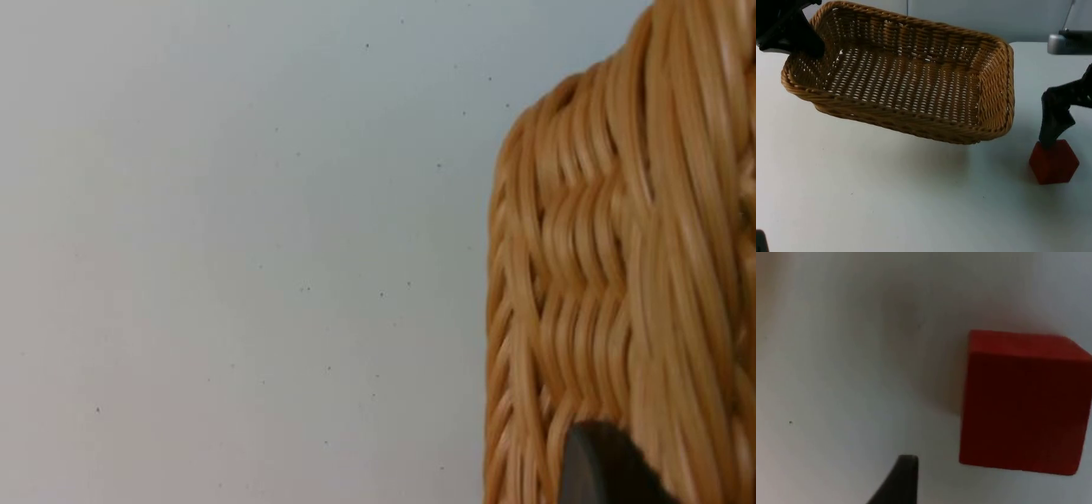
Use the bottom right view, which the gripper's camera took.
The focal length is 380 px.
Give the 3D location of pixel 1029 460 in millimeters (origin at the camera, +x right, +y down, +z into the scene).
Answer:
(44, 35, 157)

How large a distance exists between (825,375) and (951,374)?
2.78 inches

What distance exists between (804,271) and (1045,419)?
144 mm

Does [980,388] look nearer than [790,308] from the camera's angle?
Yes

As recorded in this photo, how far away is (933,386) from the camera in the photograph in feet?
0.68

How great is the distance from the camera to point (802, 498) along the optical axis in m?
0.23

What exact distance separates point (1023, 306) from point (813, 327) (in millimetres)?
113

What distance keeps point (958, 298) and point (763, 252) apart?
10.6 centimetres

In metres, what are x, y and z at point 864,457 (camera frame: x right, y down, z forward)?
(-0.035, 0.047, 0.222)

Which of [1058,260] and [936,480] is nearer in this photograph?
[1058,260]

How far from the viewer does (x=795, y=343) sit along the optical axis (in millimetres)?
212

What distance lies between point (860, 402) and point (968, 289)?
86 mm

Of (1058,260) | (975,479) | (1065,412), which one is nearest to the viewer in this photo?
(1065,412)

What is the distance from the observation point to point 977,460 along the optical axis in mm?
160

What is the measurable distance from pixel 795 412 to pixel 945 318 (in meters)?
0.10

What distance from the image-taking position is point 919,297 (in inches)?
7.81

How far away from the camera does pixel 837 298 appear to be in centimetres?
20.4

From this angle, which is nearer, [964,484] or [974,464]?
[974,464]

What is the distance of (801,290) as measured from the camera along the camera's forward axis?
0.674 ft

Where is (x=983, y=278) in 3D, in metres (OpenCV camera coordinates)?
(0.030, -0.051, 0.193)

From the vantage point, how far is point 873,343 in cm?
20.7

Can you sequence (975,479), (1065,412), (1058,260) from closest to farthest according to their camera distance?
1. (1065,412)
2. (1058,260)
3. (975,479)

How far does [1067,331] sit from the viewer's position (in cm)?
19.3
